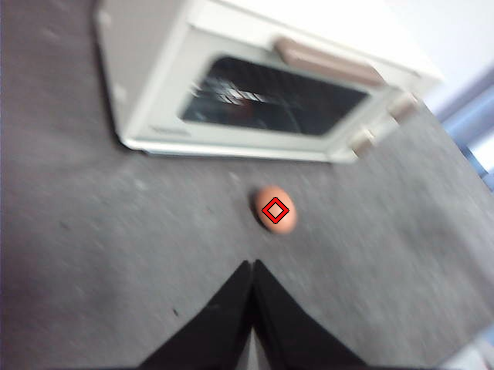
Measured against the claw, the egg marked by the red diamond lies right.
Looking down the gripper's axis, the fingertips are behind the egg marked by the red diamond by 27.0 cm.
